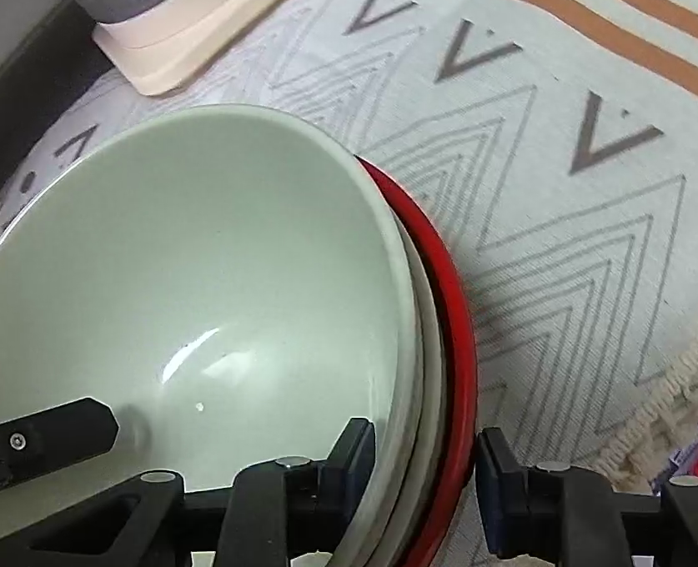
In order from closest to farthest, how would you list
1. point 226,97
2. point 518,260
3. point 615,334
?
point 615,334, point 518,260, point 226,97

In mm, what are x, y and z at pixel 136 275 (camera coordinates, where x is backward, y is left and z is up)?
(-192, 69, 3)

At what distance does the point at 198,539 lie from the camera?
8.9 centimetres

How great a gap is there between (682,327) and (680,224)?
4.1 centimetres

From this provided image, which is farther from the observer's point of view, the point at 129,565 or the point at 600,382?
the point at 600,382

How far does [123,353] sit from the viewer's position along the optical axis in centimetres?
19.7

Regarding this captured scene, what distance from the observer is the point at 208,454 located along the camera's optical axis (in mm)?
188

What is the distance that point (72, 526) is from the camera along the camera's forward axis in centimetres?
7.8

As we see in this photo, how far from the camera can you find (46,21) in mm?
448

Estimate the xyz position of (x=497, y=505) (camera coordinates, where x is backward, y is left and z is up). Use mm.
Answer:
(-97, -24, -37)

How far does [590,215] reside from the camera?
0.742 ft

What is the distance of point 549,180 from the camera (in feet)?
0.785

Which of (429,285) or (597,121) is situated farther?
(597,121)

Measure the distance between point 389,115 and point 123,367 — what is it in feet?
0.548

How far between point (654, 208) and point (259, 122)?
153 mm

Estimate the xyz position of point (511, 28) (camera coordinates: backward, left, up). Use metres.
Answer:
(-0.276, -0.076, 0.124)

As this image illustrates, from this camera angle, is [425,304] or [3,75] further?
[3,75]

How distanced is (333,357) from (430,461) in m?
0.069

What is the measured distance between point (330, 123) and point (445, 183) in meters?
0.076

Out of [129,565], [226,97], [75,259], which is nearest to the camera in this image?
[129,565]

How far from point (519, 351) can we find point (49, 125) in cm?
39.0

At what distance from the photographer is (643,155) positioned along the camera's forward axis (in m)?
0.227

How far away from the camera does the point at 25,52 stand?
0.447m
